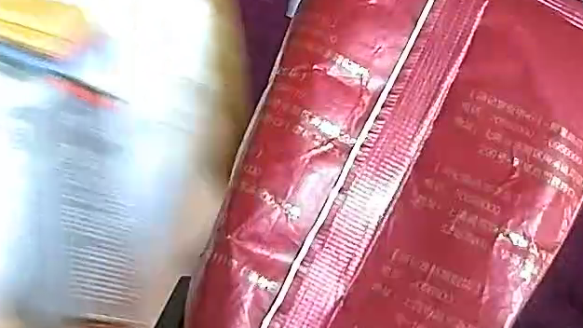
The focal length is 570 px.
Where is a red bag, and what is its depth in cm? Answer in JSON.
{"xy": [439, 119], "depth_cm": 9.7}
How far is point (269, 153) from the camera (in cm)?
9.7
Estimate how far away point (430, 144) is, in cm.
9.7
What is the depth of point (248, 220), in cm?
9.6
